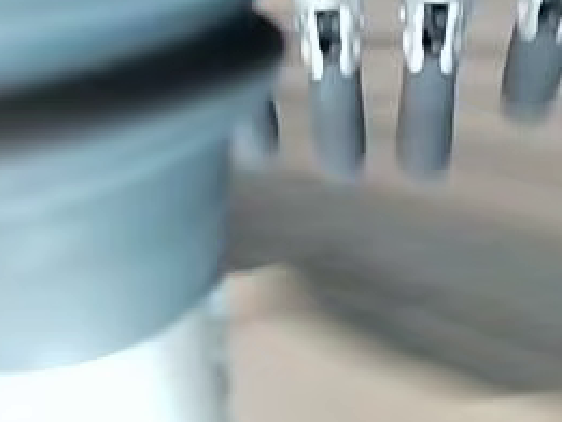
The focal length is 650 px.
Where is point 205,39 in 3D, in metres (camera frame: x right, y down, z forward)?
(-0.008, -0.019, 0.073)

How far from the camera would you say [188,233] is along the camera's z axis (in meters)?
0.091

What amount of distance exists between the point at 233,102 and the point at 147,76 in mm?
10

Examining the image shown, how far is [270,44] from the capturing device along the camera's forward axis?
0.078 metres

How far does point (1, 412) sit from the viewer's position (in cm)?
10.6

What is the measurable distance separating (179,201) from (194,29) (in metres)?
0.023

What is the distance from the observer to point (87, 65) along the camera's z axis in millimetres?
66

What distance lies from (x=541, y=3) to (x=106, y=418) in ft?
0.369

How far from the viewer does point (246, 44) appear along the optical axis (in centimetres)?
7.6

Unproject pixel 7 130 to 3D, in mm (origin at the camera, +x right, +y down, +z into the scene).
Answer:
(-26, -8, 65)

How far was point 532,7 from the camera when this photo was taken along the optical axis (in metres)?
0.129

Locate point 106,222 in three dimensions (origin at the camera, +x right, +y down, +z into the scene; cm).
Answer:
(-2.1, 0.1, 8.2)

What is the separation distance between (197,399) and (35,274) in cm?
4.2

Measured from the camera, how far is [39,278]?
3.35 inches

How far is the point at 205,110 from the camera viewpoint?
0.234ft

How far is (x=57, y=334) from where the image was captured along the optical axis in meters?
0.094
